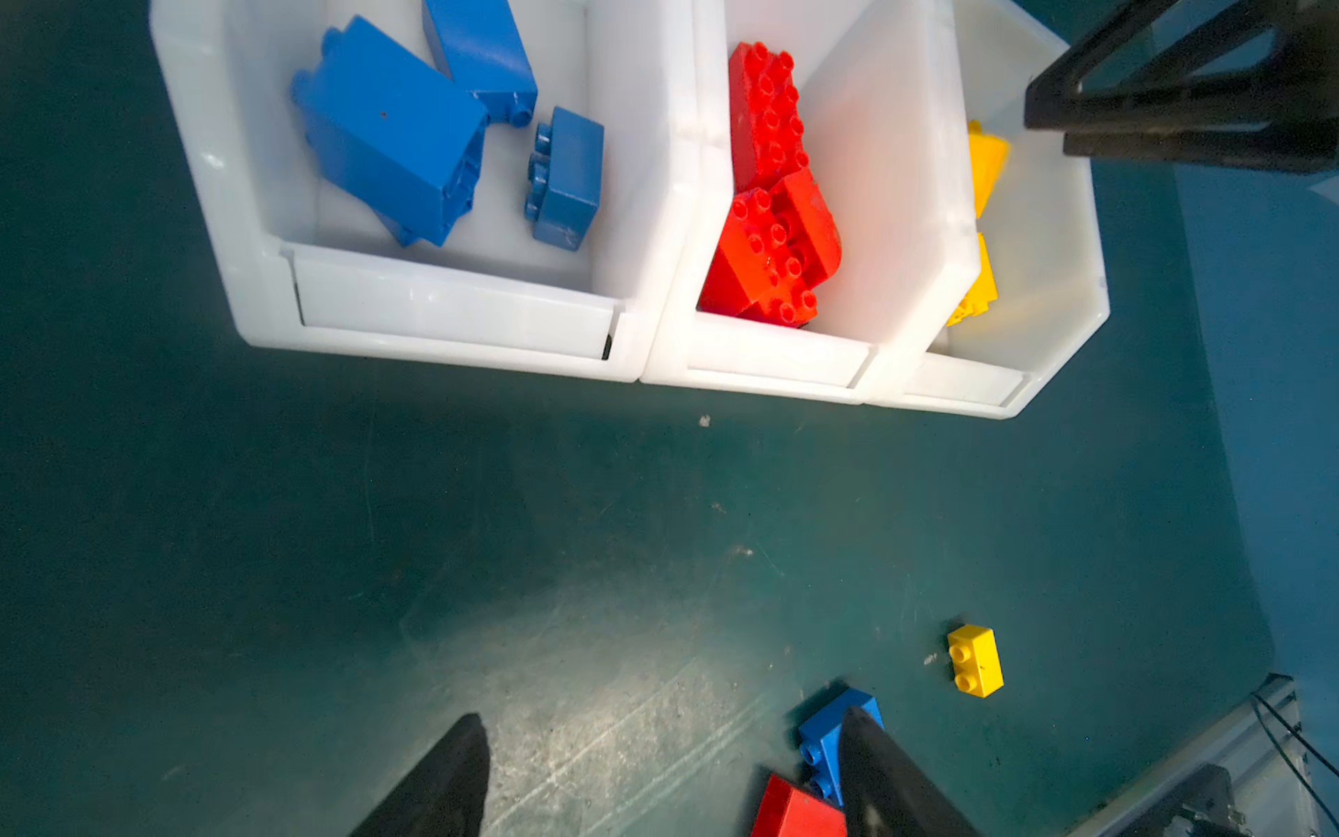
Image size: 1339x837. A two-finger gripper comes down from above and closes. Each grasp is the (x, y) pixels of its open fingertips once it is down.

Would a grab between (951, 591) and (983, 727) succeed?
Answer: Yes

